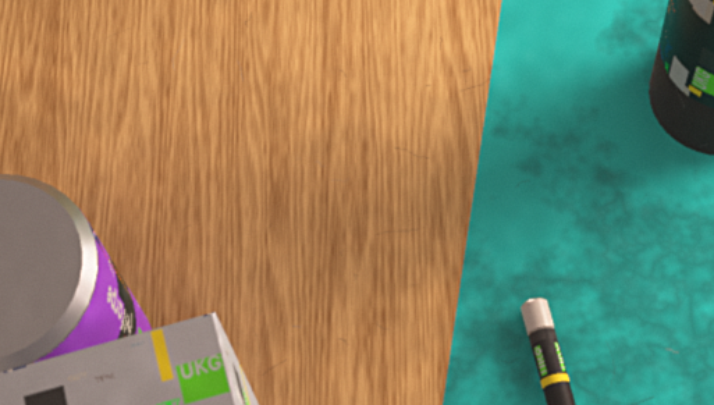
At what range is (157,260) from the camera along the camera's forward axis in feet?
1.997

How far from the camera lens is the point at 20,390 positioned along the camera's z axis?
15.46 inches

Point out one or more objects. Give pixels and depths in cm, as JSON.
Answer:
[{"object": "can", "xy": [2, 280], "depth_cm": 49.0}]

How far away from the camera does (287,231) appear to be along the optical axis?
0.610 m

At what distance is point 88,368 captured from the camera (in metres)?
0.394

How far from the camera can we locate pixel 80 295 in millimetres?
487

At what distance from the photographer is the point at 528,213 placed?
60.5 cm

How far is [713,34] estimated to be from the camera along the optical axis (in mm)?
531

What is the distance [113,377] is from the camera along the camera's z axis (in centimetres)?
39.2
